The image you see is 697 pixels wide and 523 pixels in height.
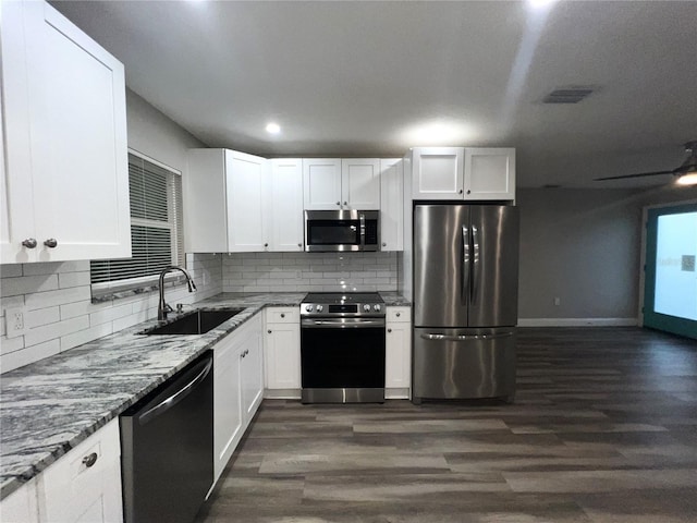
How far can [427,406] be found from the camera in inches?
117

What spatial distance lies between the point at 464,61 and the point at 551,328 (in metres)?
5.28

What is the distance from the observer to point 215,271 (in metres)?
3.53

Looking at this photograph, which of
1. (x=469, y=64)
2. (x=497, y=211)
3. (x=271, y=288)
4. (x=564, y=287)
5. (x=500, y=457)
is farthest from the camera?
(x=564, y=287)

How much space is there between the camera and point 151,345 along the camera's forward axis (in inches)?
66.7

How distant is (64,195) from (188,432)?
1129 millimetres

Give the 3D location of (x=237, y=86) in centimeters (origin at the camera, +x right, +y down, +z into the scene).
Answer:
(-70, -111, 206)

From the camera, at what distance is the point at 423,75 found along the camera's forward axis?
1921 mm

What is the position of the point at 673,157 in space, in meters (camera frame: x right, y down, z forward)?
(3.71, -1.19, 3.70)

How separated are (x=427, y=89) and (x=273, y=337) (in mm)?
2368

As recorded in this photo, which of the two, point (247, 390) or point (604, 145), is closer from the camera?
point (247, 390)

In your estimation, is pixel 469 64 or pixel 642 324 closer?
pixel 469 64

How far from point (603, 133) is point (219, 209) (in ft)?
11.7

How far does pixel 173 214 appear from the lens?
286cm

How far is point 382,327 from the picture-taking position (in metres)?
2.97

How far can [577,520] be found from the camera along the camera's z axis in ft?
5.65

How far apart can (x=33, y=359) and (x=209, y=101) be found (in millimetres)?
1826

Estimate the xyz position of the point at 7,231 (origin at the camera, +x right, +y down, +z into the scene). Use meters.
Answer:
(-1.08, -0.09, 1.02)

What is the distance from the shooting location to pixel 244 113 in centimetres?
248

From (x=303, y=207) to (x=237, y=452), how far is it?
221 centimetres

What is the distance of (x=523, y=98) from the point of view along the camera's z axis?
2.22m

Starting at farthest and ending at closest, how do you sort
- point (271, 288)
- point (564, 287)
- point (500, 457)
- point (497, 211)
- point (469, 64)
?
point (564, 287)
point (271, 288)
point (497, 211)
point (500, 457)
point (469, 64)

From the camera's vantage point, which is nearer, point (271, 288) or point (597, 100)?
point (597, 100)
